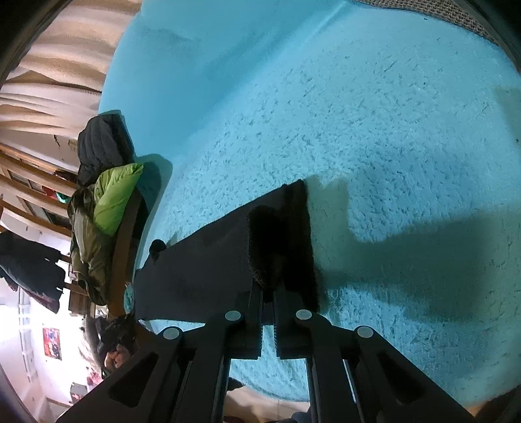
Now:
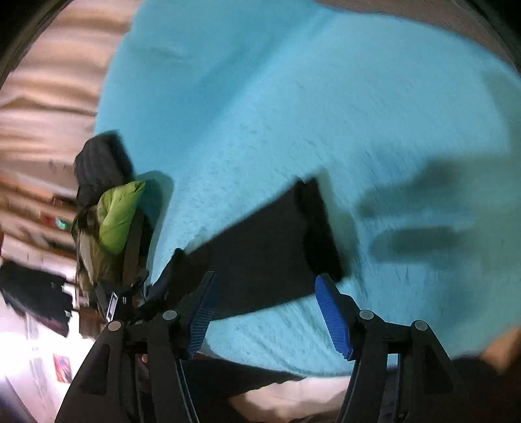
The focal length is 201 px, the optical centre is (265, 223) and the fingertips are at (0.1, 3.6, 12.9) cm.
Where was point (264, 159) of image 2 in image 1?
[255, 154]
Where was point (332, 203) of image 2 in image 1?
[317, 213]
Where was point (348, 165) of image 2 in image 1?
[341, 172]
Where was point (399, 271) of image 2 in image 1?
[385, 315]
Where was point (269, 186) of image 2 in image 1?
[255, 185]
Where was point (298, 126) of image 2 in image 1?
[296, 122]
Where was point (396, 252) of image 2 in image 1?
[383, 288]
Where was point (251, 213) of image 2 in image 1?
[233, 211]
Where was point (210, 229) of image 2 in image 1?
[193, 223]
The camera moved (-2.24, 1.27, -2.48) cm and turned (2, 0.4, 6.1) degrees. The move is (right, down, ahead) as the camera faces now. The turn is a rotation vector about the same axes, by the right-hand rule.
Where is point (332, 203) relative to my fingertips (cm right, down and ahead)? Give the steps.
Same point in image 1: (317, 213)
Lens distortion: too large to triangulate
Depth ≈ 17.3 cm
Right of the camera ≈ 6.0 cm
Down from the camera ≈ -1.8 cm
From the fingertips = (right, down, depth) - fingertips = (6.0, -1.8, 17.3) - (0.1, 3.6, 12.9) = (5.9, -5.4, 4.4) cm
Would closing now pinch that exact spot? no
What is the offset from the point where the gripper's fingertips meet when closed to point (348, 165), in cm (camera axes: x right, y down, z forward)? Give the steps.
Same point in image 1: (341, 172)
Lens distortion: too large to triangulate
Depth ≈ 17.0 cm
Right of the camera ≈ 7.7 cm
Down from the camera ≈ -5.4 cm
From the fingertips = (right, down, depth) - fingertips = (7.7, -5.4, 17.0) - (0.1, 3.6, 12.9) = (7.6, -9.0, 4.1) cm
Would closing now pinch that exact spot? no
